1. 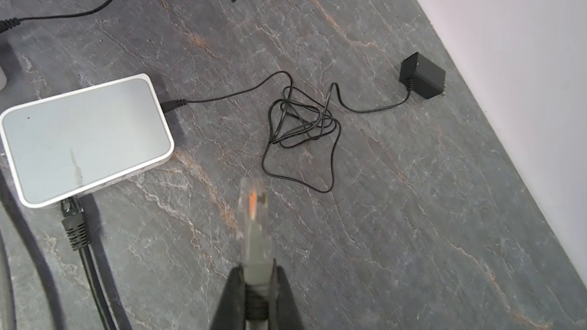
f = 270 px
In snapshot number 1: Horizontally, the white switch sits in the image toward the left.
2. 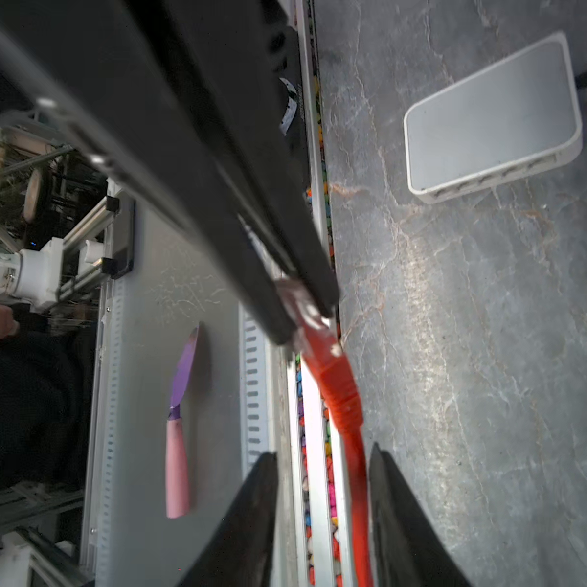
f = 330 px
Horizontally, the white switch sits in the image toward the right.
